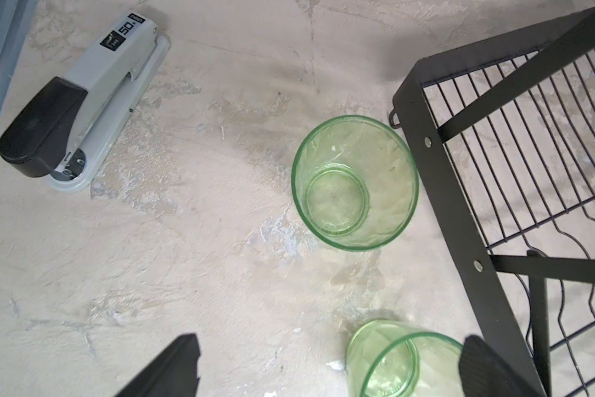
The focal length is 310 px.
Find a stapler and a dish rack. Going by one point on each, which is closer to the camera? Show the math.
Stapler: pixel (58, 138), depth ≈ 21.7 cm
Dish rack: pixel (594, 135), depth ≈ 31.8 cm
Compare the depths: 21.7 < 31.8
Closer: stapler
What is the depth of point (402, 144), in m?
0.204
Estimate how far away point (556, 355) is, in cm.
27.4
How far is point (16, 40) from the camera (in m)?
0.289
